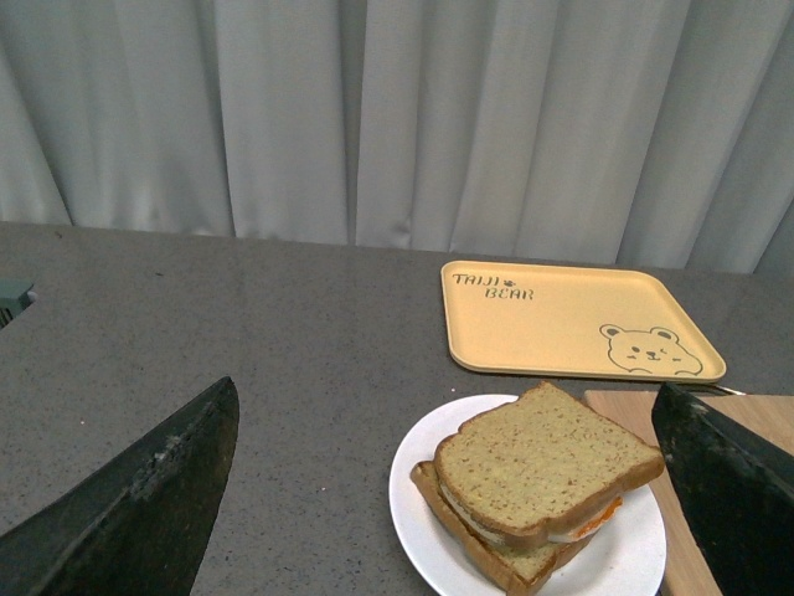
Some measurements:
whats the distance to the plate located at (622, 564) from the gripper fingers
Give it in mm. 316 mm
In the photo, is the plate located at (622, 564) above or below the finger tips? below
